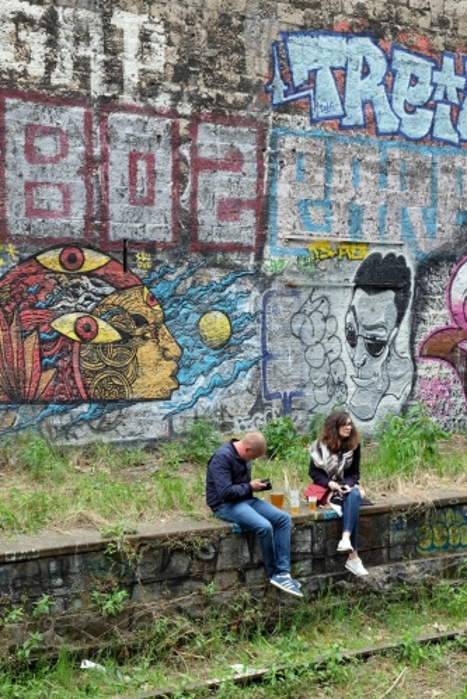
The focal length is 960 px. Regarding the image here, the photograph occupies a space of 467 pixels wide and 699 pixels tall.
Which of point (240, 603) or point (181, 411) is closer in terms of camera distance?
point (240, 603)

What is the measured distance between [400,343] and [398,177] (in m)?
2.02

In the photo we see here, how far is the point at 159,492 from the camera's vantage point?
7.87 meters

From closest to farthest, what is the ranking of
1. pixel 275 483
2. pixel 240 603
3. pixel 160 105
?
1. pixel 240 603
2. pixel 275 483
3. pixel 160 105

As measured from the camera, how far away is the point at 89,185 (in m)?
9.86

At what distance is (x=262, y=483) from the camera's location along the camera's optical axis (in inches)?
274

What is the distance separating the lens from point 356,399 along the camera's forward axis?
1138 centimetres

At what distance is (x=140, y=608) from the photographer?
6561 mm

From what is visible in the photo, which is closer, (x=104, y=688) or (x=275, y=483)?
(x=104, y=688)

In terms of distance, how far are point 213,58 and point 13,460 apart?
4.82 metres

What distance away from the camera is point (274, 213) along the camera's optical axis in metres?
10.8

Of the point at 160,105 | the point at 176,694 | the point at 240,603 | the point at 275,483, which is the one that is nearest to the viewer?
the point at 176,694

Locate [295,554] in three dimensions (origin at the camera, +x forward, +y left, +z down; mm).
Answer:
(7312, -474, 1573)

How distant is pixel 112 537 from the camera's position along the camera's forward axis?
652 cm

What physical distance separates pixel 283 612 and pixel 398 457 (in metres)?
2.71

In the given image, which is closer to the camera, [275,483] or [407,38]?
[275,483]

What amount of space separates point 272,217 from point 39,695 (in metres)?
6.39

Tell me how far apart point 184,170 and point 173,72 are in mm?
1031

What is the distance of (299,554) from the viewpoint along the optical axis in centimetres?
734

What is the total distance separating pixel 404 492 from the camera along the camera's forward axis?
27.3 feet

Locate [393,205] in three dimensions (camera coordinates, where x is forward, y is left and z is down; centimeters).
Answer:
(1160, -193, -174)

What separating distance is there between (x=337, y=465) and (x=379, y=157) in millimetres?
5032

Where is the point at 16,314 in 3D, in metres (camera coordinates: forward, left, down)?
(9.50, 2.17, -0.35)
